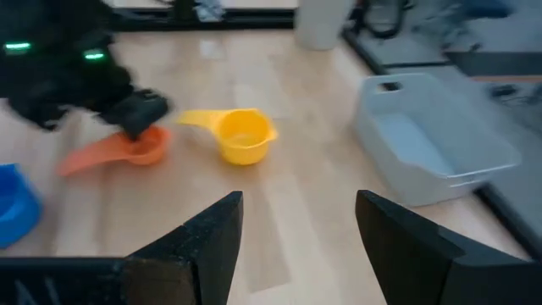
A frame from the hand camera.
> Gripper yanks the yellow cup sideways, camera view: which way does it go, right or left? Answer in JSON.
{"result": "right"}
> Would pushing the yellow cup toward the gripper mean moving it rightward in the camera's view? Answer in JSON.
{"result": "yes"}
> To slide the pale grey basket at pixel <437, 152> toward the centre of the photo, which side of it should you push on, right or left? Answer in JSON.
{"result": "right"}
